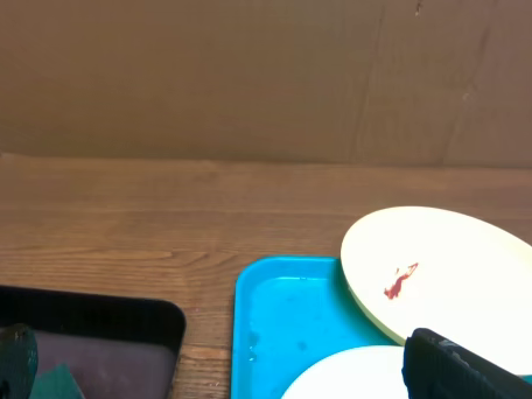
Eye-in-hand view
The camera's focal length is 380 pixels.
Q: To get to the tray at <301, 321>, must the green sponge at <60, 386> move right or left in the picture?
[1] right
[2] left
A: 1
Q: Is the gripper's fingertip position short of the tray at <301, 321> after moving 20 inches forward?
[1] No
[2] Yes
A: 1
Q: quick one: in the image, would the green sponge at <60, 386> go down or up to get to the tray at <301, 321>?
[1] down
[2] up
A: 2
